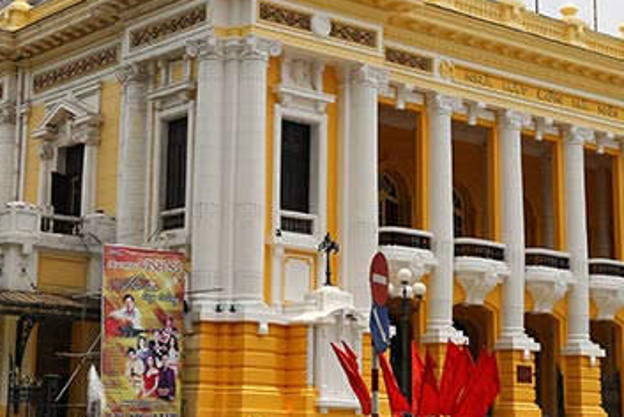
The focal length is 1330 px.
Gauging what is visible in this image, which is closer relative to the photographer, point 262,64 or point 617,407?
point 262,64

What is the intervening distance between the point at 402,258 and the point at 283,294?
365 cm

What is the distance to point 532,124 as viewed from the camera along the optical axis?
118ft

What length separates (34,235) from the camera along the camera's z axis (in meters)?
30.4

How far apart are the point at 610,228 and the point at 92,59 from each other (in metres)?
16.8

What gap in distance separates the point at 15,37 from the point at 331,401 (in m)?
14.3

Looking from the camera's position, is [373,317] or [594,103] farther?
[594,103]

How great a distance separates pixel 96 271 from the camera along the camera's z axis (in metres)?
31.4

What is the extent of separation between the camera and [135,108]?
31.2 meters

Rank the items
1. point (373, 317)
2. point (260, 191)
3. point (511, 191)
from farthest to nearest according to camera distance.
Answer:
point (511, 191), point (260, 191), point (373, 317)

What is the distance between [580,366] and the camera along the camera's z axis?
115 ft

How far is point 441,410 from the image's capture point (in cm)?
2642

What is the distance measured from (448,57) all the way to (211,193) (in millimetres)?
8498

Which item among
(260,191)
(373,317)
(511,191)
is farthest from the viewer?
(511,191)

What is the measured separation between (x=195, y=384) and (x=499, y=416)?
29.6 feet

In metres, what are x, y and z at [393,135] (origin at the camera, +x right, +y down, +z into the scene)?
(2.28, -2.06, 37.50)

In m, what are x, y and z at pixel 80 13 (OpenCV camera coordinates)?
(-5.76, -4.86, 32.70)

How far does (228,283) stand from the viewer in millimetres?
28189

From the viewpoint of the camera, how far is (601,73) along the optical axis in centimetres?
3705

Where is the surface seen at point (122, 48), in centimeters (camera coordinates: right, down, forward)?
(-456, -386, 3181)

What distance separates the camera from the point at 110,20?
32.4 metres

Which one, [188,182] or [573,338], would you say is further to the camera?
[573,338]

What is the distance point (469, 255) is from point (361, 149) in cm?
514
